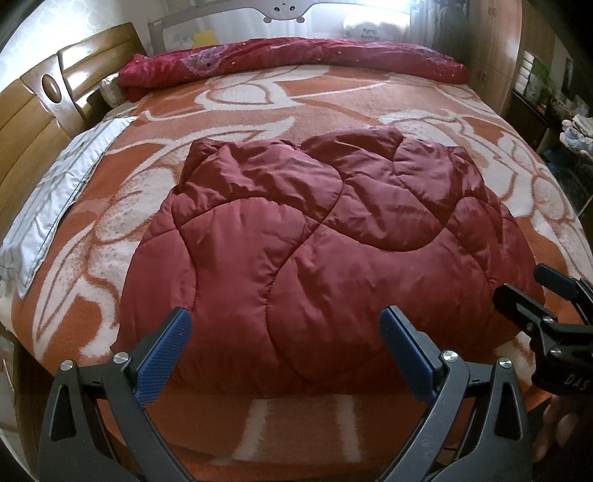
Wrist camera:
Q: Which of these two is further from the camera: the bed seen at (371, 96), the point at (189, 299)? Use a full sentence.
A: Comparing how far the bed seen at (371, 96) and the point at (189, 299) are from the camera, the farther is the bed seen at (371, 96).
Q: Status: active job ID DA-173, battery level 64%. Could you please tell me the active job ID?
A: DA-173
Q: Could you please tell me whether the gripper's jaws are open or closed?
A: The gripper's jaws are open.
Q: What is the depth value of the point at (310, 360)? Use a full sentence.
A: The depth of the point at (310, 360) is 0.140 m.
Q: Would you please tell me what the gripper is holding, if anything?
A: Nothing at the moment.
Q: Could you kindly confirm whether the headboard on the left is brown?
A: Yes, it is.
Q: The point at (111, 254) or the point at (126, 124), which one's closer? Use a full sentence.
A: Measured from the camera, the closer of the point at (126, 124) and the point at (111, 254) is the point at (111, 254).
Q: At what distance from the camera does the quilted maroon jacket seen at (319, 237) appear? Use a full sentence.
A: Seen from the camera, the quilted maroon jacket seen at (319, 237) lies at a depth of 0.188 m.
